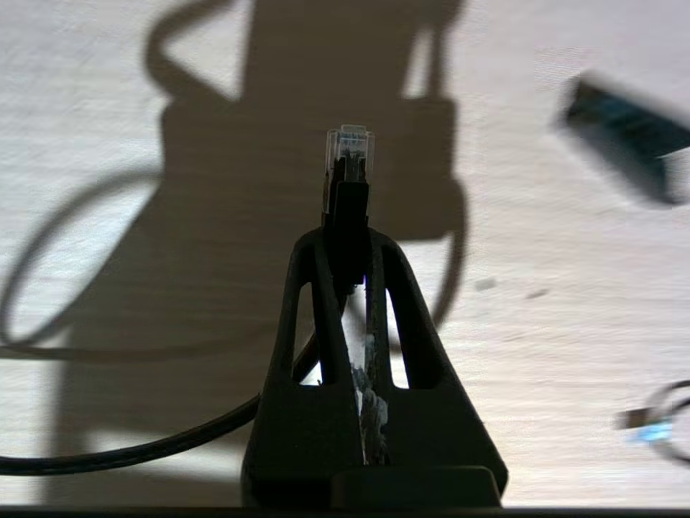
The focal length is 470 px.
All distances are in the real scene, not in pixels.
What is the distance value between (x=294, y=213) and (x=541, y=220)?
10.2 centimetres

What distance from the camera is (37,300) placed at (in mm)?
176

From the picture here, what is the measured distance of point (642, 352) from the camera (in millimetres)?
222

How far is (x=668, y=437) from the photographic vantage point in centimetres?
23.8

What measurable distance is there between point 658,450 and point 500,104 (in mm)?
189

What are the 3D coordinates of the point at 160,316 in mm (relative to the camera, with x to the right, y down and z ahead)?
(-75, 24, 184)

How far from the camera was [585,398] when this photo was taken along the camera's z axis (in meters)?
0.23

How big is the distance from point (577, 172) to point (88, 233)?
0.20 meters

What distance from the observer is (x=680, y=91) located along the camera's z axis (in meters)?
0.19

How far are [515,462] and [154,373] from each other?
17.4 centimetres

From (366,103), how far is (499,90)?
52mm

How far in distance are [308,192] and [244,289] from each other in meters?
0.05

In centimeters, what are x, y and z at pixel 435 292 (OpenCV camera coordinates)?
(3.8, 1.4, 20.0)

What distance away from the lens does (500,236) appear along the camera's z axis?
198 mm

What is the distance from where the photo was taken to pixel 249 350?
19.4 cm

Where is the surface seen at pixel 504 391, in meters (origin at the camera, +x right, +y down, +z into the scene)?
(0.073, 0.060, 0.218)

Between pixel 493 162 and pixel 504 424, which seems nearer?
pixel 493 162

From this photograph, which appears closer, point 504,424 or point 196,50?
point 196,50

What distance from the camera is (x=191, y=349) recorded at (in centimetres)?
19.0

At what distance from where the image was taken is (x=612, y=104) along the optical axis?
0.565ft
